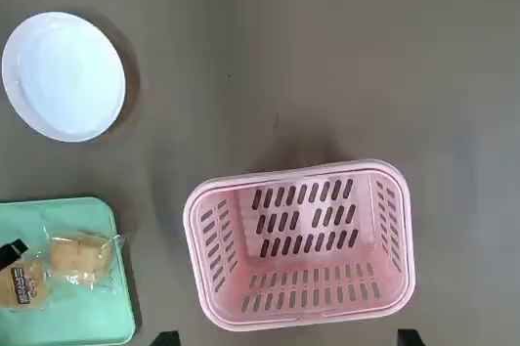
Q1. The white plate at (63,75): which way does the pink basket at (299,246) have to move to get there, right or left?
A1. left

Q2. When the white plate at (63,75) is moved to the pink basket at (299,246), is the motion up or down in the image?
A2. down

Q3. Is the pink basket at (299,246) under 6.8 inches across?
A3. no

